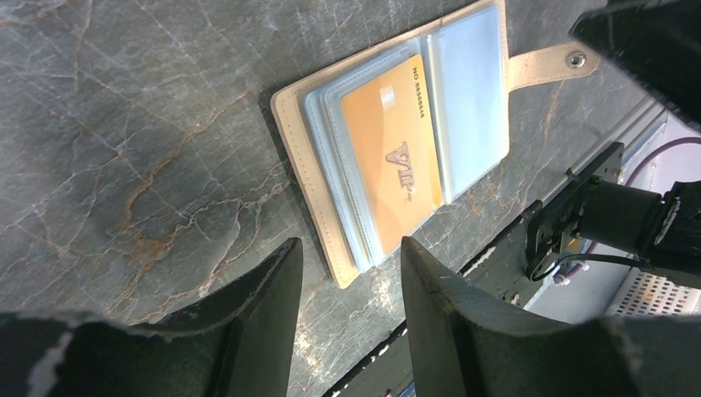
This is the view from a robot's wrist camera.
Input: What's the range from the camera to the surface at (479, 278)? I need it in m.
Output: 0.296 metres
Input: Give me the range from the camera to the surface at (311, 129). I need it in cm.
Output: 14.7 centimetres
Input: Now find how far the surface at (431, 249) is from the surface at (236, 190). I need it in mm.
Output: 143 millimetres
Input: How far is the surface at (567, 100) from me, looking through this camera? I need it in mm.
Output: 305 millimetres
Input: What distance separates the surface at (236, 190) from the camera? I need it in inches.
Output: 5.6 inches
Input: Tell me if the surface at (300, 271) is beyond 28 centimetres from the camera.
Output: nope
